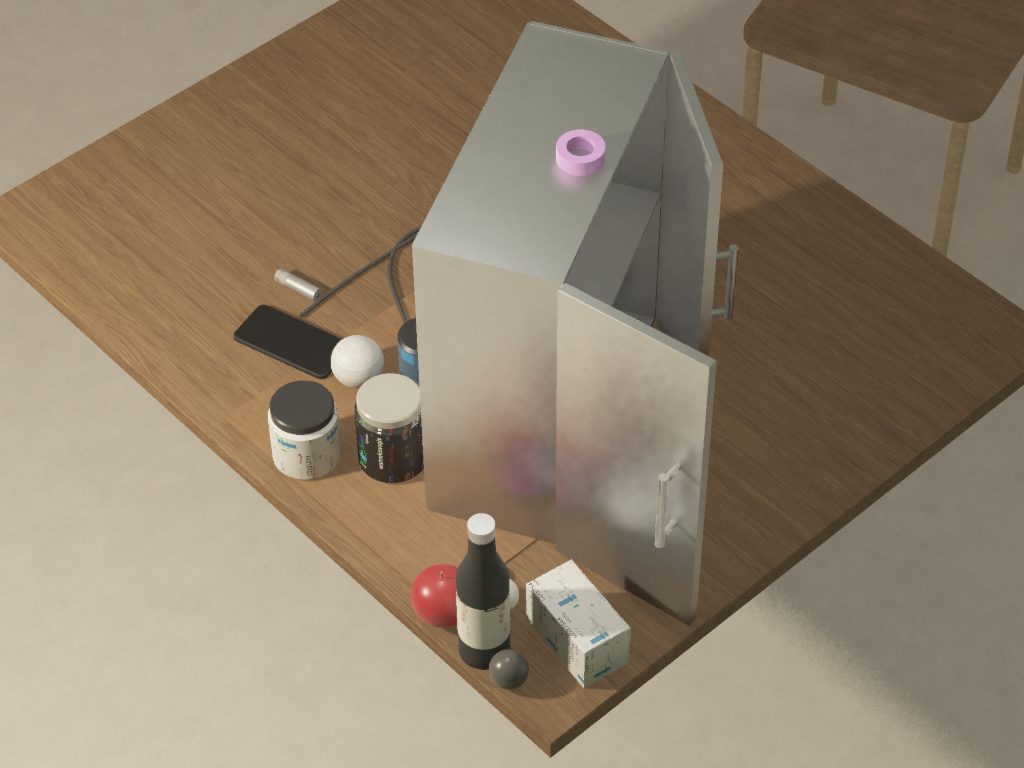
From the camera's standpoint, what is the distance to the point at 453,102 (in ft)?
11.570

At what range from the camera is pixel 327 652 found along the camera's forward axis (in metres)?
3.997

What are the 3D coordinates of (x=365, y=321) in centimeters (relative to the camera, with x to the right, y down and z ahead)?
(-18.9, -8.1, 325.1)

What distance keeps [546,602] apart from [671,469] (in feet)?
0.822

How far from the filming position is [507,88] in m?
2.869

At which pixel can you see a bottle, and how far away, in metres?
[482, 596], 2.784 metres

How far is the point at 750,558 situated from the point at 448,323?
0.496 meters

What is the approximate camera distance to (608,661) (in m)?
2.861

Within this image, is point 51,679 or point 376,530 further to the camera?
point 51,679

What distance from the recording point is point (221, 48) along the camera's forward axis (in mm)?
4960

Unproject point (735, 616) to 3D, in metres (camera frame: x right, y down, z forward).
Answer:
(0.358, 0.372, 4.037)

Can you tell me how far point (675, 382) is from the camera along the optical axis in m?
2.635

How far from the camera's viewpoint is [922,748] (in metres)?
3.869

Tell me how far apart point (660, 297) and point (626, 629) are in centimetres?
52.4

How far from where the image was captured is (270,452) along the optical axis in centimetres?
310.3

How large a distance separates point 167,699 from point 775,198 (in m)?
1.283

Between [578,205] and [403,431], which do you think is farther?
[403,431]

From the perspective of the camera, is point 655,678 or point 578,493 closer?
point 578,493
